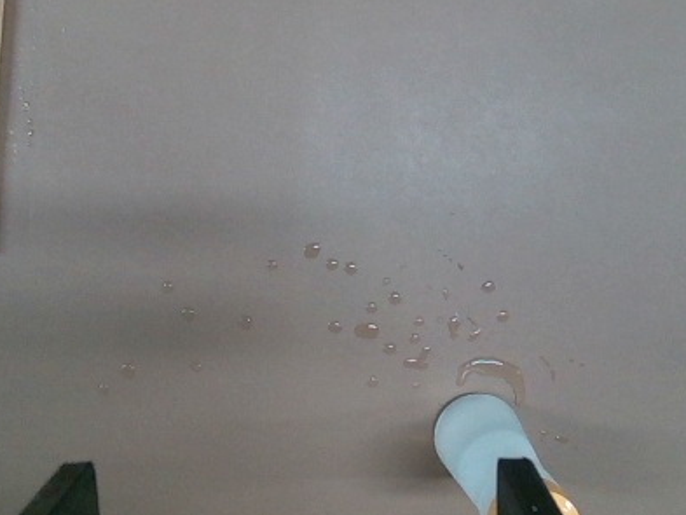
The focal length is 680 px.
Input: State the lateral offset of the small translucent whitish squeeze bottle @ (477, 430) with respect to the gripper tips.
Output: 116 mm to the right.
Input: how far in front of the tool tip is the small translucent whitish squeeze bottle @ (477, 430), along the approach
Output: 338 mm.
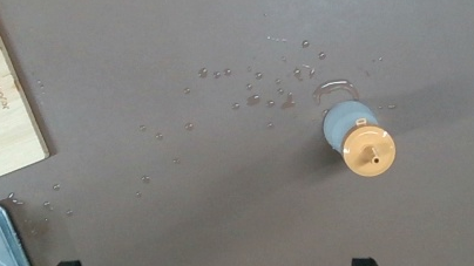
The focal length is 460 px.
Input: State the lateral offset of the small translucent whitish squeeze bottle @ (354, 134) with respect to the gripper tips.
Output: 121 mm to the right.
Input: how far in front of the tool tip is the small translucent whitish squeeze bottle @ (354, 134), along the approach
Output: 300 mm.
